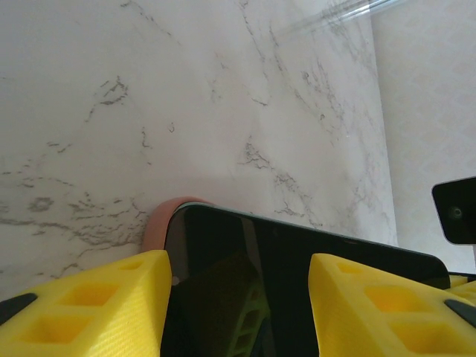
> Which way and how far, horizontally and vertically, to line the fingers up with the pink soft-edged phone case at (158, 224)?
Left by 2.9 cm, then up by 0.7 cm
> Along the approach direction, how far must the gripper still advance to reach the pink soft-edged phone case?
1.3 cm
